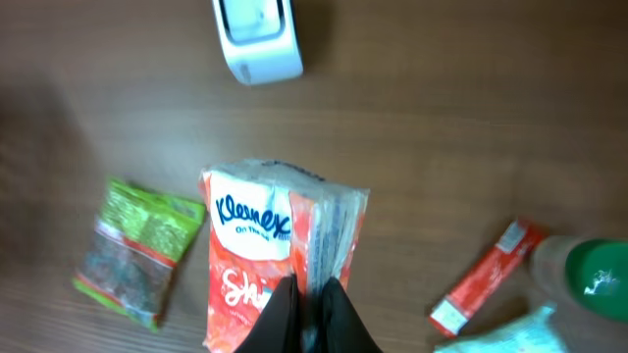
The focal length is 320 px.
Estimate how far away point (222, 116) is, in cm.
43.4
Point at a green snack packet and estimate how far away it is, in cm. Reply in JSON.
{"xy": [149, 222], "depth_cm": 41.7}
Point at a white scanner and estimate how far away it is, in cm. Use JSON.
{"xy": [256, 23], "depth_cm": 36.3}
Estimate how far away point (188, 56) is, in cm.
45.3
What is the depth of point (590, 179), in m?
0.35
